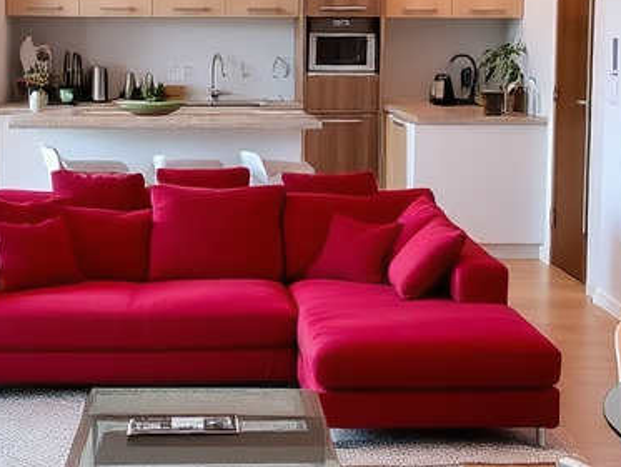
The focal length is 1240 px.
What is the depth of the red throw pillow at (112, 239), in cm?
527.7
